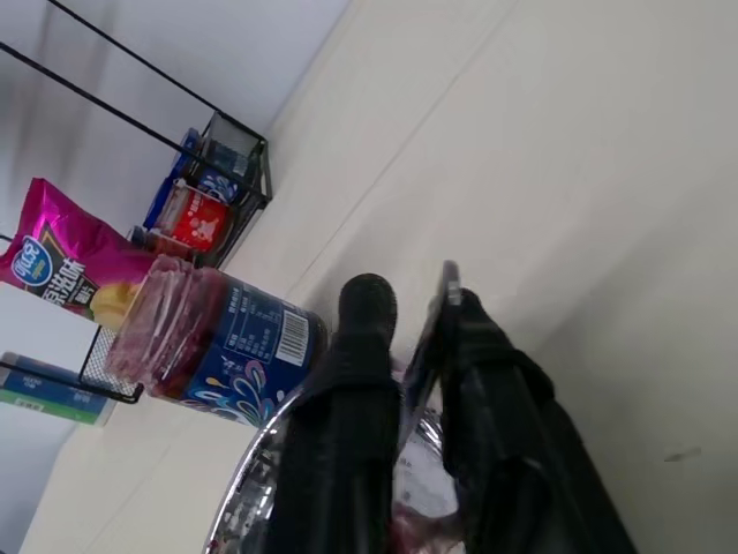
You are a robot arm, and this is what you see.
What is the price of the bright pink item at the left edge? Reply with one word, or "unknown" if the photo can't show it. Unknown
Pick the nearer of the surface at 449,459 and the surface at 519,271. The surface at 449,459
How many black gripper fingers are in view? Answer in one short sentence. There are two black gripper fingers.
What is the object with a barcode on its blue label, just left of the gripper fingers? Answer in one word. Jar
